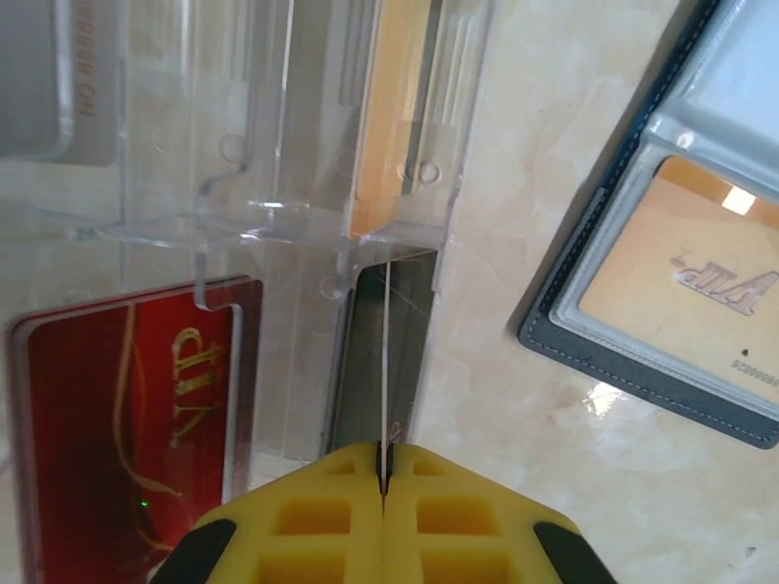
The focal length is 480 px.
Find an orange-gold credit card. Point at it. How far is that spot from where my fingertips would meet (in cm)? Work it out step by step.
Where the fingertips would meet: pixel (385, 470), depth ≈ 9.4 cm
Orange-gold credit card: pixel (685, 282), depth ≈ 15.0 cm
Forward = object depth - fingertip depth = 15.0 - 9.4 = 5.6 cm
Right of the fingertips ≈ 9.6 cm
Down from the fingertips ≈ -3.8 cm
Total distance = √(forward² + right² + down²) = √(5.6² + 9.6² + (-3.8)²) = 11.7 cm
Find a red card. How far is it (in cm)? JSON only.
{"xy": [130, 383], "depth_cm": 9.5}
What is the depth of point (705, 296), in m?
0.151
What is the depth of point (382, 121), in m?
0.107
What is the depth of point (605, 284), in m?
0.153
